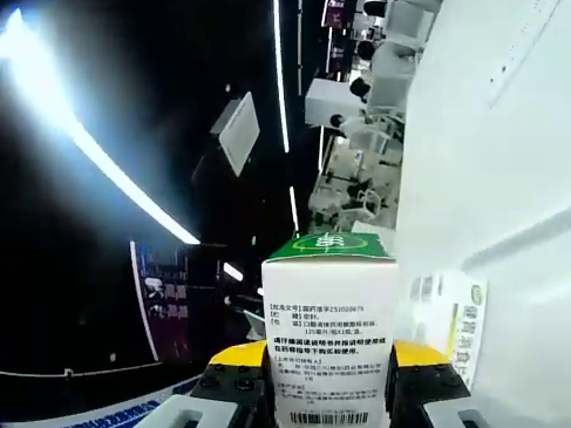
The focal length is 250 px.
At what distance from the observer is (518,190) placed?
5.64 inches

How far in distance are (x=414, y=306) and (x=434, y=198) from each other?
7.10 inches

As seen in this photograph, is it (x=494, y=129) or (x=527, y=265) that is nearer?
(x=527, y=265)

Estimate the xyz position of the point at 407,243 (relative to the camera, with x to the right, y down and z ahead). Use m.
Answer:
(0.242, 0.057, 0.450)

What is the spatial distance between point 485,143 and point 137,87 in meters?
2.590

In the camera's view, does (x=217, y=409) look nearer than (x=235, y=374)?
Yes

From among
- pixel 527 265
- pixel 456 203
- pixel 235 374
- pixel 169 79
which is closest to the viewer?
pixel 235 374

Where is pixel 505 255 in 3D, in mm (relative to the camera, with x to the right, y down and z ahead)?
(186, 32, 147)

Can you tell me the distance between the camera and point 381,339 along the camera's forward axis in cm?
7.8

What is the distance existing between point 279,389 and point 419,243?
0.384m

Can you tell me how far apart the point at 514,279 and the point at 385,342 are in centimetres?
15.1

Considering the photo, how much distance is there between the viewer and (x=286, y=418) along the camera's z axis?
84mm

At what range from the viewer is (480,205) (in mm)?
209

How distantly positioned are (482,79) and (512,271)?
268mm

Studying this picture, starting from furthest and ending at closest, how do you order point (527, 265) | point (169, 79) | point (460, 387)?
1. point (169, 79)
2. point (527, 265)
3. point (460, 387)

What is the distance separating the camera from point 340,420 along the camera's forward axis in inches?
3.11

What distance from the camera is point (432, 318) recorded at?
0.257 meters

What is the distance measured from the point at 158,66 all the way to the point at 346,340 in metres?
2.781

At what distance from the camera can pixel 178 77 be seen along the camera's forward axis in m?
2.267

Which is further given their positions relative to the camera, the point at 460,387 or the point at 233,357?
the point at 233,357

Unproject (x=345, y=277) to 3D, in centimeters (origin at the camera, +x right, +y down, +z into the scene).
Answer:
(2.0, 2.2, 8.1)

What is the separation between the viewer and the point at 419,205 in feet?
1.415

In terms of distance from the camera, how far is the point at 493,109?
0.648ft
